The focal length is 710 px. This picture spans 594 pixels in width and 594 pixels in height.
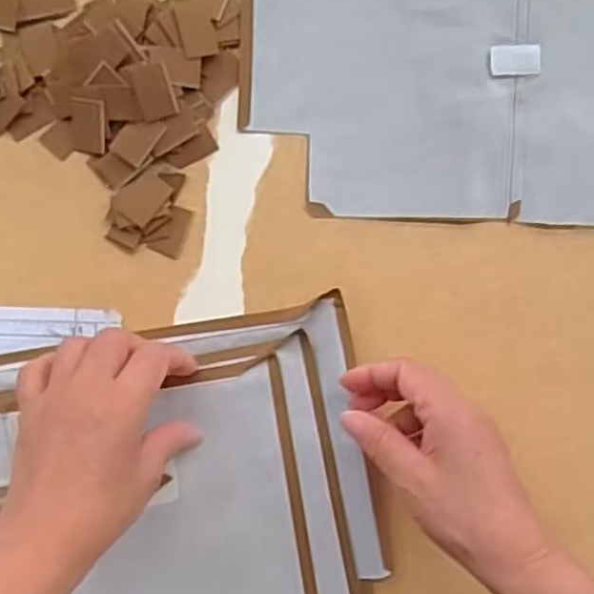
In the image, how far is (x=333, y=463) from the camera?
0.46 metres

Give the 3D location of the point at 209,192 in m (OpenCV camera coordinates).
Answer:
(-0.056, -0.068, 0.467)

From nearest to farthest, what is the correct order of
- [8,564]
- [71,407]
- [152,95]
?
1. [8,564]
2. [71,407]
3. [152,95]

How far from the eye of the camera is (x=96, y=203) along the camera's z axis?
0.47m

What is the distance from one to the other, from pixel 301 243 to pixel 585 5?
241mm

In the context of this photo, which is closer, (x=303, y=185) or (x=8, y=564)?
(x=8, y=564)

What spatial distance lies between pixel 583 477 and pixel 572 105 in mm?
245

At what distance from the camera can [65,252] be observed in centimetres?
47.1

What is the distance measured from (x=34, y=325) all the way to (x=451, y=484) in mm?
281

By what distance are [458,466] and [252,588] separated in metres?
0.18

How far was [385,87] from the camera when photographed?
45.5 centimetres

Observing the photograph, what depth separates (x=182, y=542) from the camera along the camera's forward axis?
460 mm

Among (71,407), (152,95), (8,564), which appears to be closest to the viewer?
(8,564)

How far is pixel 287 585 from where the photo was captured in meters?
0.46

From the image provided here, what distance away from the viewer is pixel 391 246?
0.46m

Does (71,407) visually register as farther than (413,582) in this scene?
No

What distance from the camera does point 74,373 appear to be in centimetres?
40.7

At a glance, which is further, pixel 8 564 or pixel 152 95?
pixel 152 95

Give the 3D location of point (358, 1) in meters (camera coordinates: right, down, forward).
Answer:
(0.039, -0.190, 0.456)

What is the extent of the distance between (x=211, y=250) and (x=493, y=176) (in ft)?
0.62

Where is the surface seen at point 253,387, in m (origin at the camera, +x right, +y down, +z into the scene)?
(-0.028, 0.058, 0.461)

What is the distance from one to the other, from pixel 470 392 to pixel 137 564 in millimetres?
242

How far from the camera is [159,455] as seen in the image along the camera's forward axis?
418mm
